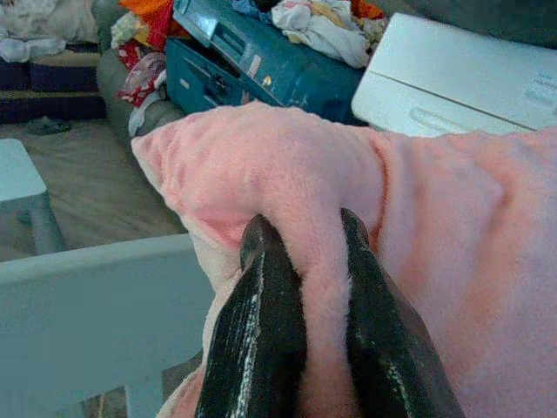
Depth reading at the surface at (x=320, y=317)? 0.062 metres
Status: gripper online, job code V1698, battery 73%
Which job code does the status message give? The job code is V1698.
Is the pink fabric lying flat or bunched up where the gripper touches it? It is bunched into a raised fold between the gripper's fingers.
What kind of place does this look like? It looks like a cluttered, lived-in room in a home.
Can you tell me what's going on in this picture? Two black gripper fingers are pinching a fold of soft pink fabric in the foreground. Behind it are a teal case, a large white object and piles of clothes and other cloth. Pale blue plastic furniture stands on the left.
